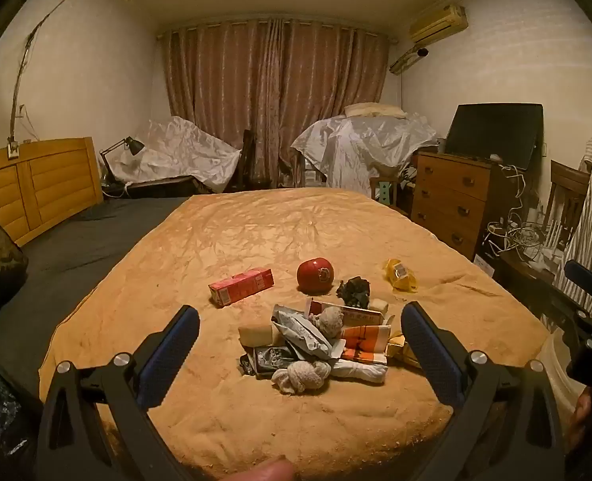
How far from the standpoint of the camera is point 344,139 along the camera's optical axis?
1.954 metres

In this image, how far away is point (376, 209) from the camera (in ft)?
3.495

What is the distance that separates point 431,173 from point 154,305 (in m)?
1.805

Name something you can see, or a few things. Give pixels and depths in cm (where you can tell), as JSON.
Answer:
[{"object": "dresser", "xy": [452, 192], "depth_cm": 131.6}, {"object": "wooden headboard", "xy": [37, 184]}, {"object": "black crumpled wrapper", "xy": [353, 290], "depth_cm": 43.1}, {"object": "yellow wrapper", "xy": [400, 276], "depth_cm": 47.9}, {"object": "pink carton", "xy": [242, 286], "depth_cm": 47.1}, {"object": "red round tin", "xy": [316, 276], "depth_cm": 47.0}]

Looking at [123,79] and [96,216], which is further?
[123,79]

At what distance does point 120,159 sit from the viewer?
4.946 ft

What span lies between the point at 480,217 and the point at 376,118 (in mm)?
1483

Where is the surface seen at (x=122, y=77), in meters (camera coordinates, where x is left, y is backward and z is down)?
(1.592, -1.404, -1.486)

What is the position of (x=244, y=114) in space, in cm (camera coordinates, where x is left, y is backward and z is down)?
(55.1, -231.2, -133.9)

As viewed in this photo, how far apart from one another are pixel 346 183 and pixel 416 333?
6.601ft

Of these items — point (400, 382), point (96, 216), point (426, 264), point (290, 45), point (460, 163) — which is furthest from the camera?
point (290, 45)

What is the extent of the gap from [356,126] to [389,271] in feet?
6.195

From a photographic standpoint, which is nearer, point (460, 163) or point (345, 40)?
point (460, 163)

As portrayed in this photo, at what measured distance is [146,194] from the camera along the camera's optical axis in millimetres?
1459

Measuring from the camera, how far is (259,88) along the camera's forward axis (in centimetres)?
218.7

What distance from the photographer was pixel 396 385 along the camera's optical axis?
10.73 inches

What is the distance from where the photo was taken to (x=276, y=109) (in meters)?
2.292

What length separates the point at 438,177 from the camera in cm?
145.1
